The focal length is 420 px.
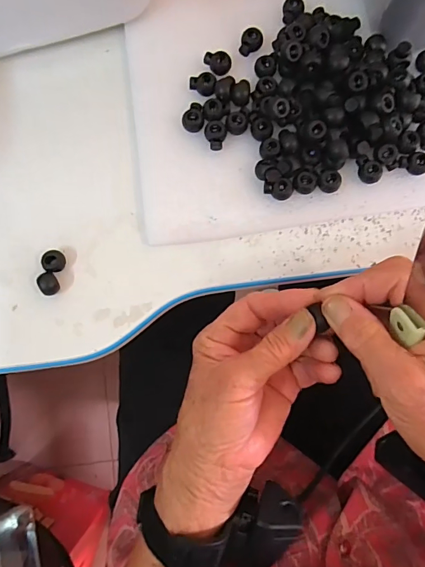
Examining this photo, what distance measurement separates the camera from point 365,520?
0.309 meters

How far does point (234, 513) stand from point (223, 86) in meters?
0.313

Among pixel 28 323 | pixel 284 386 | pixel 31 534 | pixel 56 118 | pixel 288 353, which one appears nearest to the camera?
pixel 288 353

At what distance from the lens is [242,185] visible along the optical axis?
329 mm

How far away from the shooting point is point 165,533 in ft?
0.859

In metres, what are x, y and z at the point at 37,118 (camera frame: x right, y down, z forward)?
(-0.153, -0.144, 0.364)

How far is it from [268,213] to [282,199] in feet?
0.051

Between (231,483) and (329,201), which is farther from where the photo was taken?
(329,201)

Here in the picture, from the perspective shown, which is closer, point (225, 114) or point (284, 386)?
point (284, 386)

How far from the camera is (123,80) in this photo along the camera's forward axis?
0.353 m

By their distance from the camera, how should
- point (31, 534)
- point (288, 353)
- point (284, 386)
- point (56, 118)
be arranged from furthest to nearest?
point (31, 534), point (56, 118), point (284, 386), point (288, 353)

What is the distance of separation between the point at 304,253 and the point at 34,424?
82.4 centimetres

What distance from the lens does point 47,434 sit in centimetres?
91.7

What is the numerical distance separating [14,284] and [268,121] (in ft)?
0.777

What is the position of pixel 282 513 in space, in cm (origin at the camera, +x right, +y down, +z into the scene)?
(4.6, 15.0, 27.2)

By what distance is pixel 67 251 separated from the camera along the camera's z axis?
12.97 inches

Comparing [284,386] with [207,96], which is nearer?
[284,386]

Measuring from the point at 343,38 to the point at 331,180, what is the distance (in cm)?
11.8

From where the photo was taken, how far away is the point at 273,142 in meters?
0.326

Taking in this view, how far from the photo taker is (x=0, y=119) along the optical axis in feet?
1.193

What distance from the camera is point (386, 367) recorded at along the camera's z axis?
0.218 meters

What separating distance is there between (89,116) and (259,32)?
0.158 meters

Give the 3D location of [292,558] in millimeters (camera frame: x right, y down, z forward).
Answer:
(56, 192, 290)
